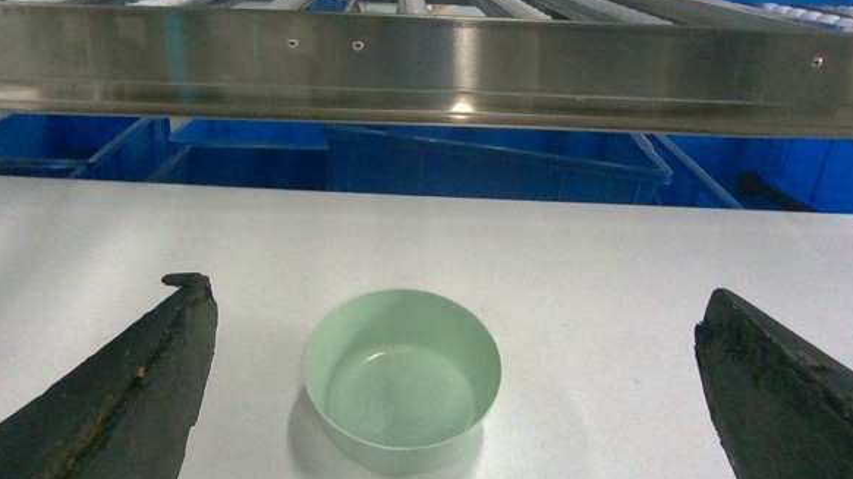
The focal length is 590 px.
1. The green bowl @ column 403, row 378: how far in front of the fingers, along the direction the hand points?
Around 0.199 metres forward.
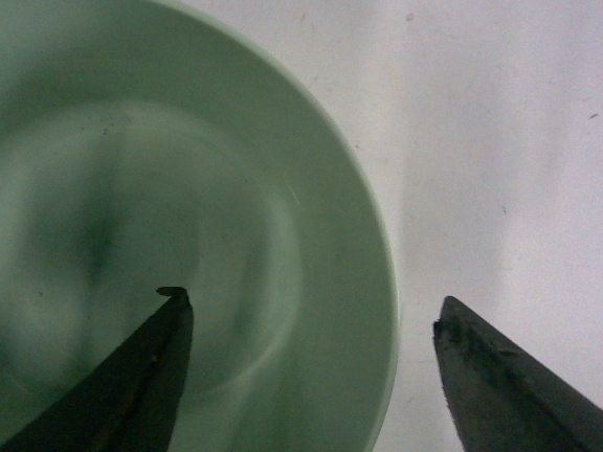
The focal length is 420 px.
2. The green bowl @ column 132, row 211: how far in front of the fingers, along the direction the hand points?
Around 0.027 metres forward.
